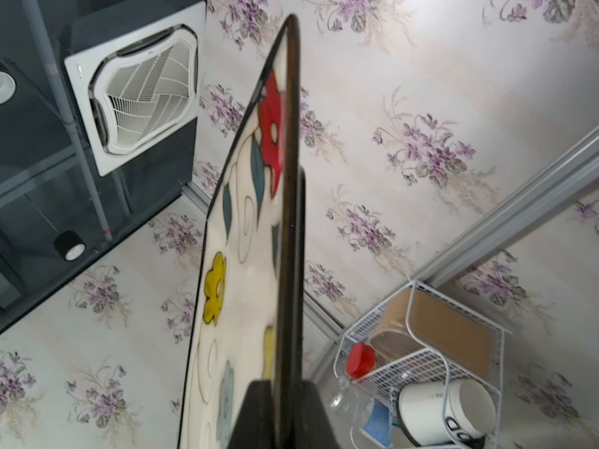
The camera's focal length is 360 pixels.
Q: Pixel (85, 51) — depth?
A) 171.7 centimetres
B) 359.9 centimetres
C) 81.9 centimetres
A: A
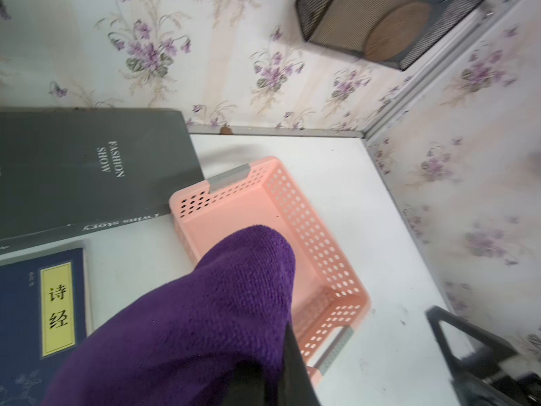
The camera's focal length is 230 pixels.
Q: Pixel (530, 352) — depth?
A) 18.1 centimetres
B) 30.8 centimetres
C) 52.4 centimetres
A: C
